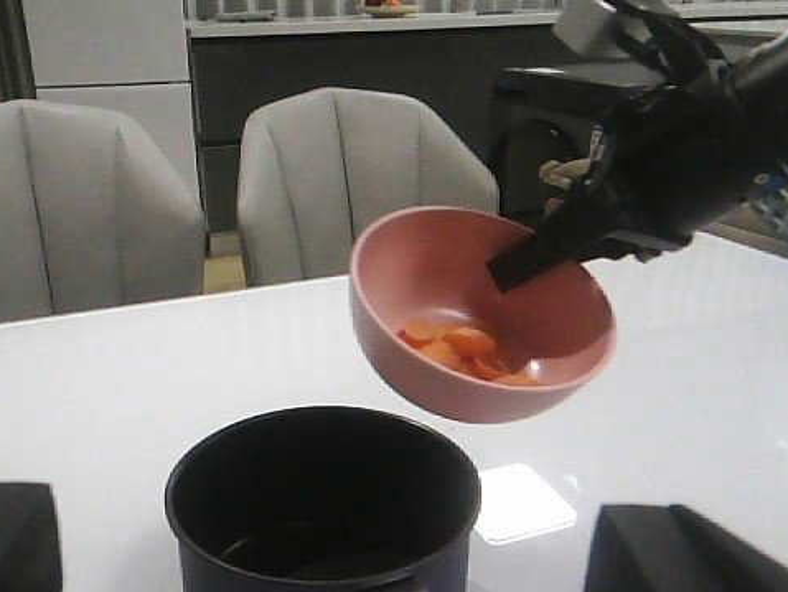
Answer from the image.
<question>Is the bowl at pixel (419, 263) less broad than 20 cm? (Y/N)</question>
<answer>Y.</answer>
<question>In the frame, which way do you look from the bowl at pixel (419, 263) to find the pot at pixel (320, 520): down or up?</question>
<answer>Down.</answer>
